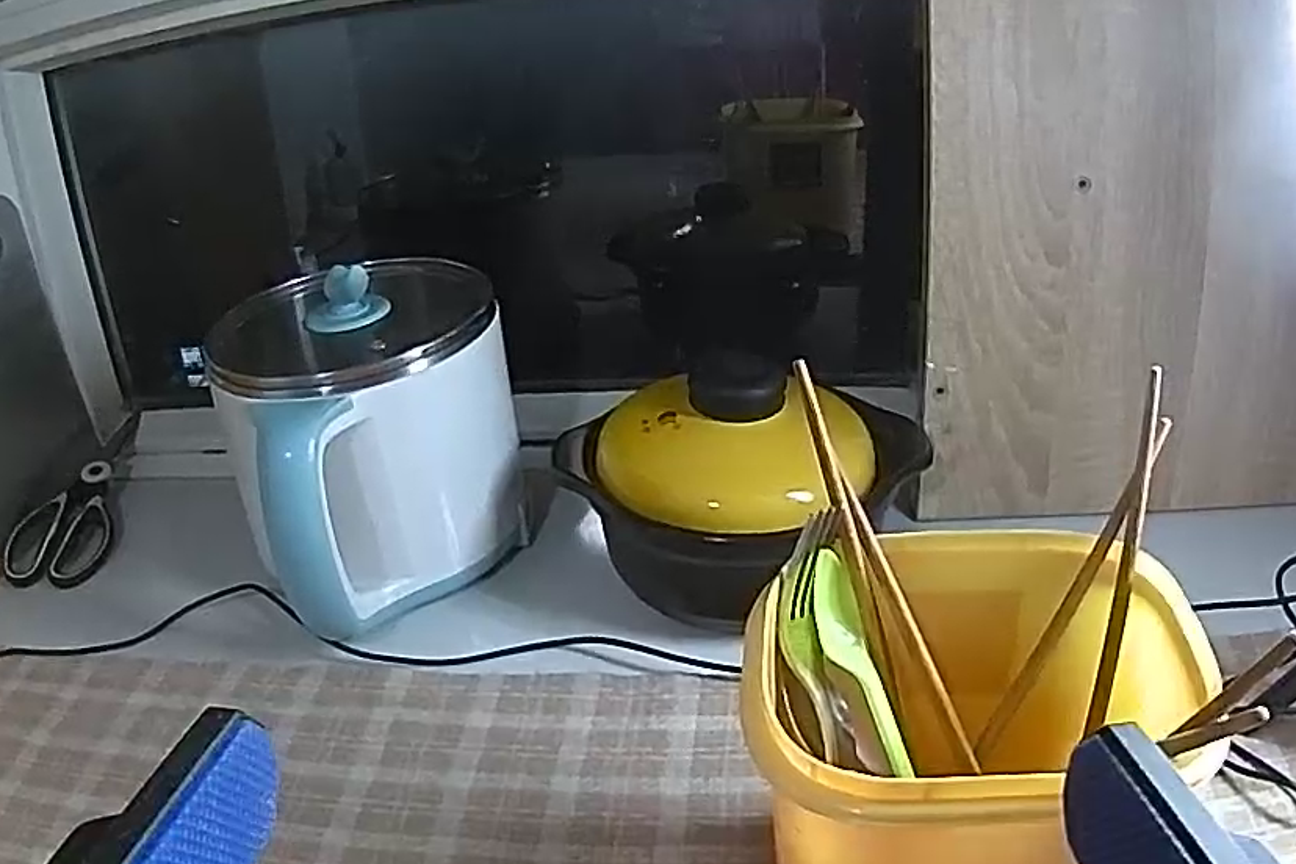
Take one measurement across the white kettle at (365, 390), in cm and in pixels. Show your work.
Physical span: about 19.0 cm
Edge pixels: (330, 267), (428, 604)
Span in the image = sqrt((428 - 330)^2 + (604 - 267)^2) = 351 px
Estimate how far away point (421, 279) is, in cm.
54.4
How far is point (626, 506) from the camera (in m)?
0.472
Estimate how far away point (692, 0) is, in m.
0.543
